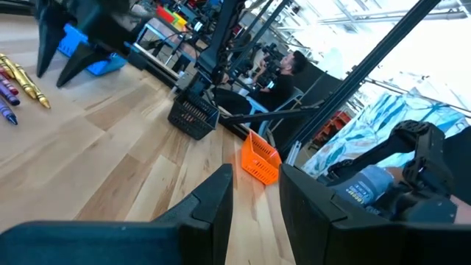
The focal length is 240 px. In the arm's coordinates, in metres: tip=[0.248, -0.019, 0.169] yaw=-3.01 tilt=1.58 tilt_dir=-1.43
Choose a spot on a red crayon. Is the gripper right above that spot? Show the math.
Red crayon: pixel (4, 80)
Where the gripper would land: below the image
Gap right in the image ~ -0.260 m
Gap up in the image ~ 0.212 m
Image right, in the arm's axes = (cos(yaw), sin(yaw)) = (cos(-3.01), sin(-3.01)) = (-0.991, -0.131)
Image up, in the arm's axes = (-sin(yaw), cos(yaw)) = (0.131, -0.991)
Move = gap right * image right + gap up * image up = -0.260 * (-0.991, -0.131) + 0.212 * (0.131, -0.991) = (0.285, -0.176) m
New position = tip + move = (0.248, -0.019) + (0.285, -0.176) = (0.533, -0.195) m
Distance to move = sqrt(0.285**2 + (-0.176)**2) = 0.335 m
Lined up (within 0.02 m)? 0.335 >= 0.02, so no
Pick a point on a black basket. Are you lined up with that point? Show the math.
Black basket: pixel (193, 116)
Where the gripper would land: below the image
Gap right in the image ~ -0.037 m
Gap up in the image ~ 0.413 m
Image right, in the arm's axes = (cos(yaw), sin(yaw)) = (cos(-3.01), sin(-3.01)) = (-0.991, -0.131)
Image up, in the arm's axes = (-sin(yaw), cos(yaw)) = (0.131, -0.991)
Move = gap right * image right + gap up * image up = -0.037 * (-0.991, -0.131) + 0.413 * (0.131, -0.991) = (0.091, -0.404) m
New position = tip + move = (0.248, -0.019) + (0.091, -0.404) = (0.339, -0.423) m
Distance to move = sqrt(0.091**2 + (-0.404)**2) = 0.414 m
Lined up (within 0.02 m)? 0.414 >= 0.02, so no
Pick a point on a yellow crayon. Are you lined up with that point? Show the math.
Yellow crayon: pixel (43, 100)
Where the gripper would land: below the image
Gap right in the image ~ -0.216 m
Gap up in the image ~ 0.222 m
Image right, in the arm's axes = (cos(yaw), sin(yaw)) = (cos(-3.01), sin(-3.01)) = (-0.991, -0.131)
Image up, in the arm's axes = (-sin(yaw), cos(yaw)) = (0.131, -0.991)
Move = gap right * image right + gap up * image up = -0.216 * (-0.991, -0.131) + 0.222 * (0.131, -0.991) = (0.243, -0.192) m
New position = tip + move = (0.248, -0.019) + (0.243, -0.192) = (0.491, -0.211) m
Distance to move = sqrt(0.243**2 + (-0.192)**2) = 0.310 m
Lined up (within 0.02 m)? 0.310 >= 0.02, so no
